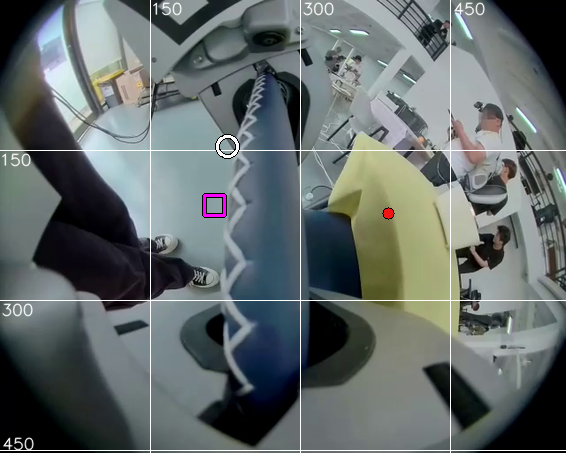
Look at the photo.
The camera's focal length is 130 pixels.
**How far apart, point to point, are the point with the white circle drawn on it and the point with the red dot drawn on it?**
53.3 in

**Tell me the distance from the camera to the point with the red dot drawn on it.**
8.3 in

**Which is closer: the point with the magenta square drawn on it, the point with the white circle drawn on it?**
the point with the magenta square drawn on it

